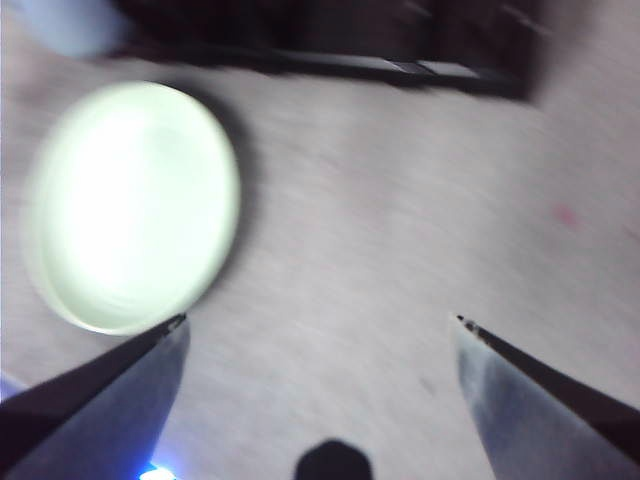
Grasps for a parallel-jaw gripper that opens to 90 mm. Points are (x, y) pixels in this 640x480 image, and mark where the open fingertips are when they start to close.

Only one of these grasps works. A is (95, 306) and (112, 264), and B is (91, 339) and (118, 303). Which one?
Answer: B

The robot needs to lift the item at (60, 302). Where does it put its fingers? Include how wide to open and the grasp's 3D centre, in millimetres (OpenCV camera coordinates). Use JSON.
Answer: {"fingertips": [[76, 329], [89, 295]], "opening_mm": 30, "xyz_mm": [-204, 61, 378]}

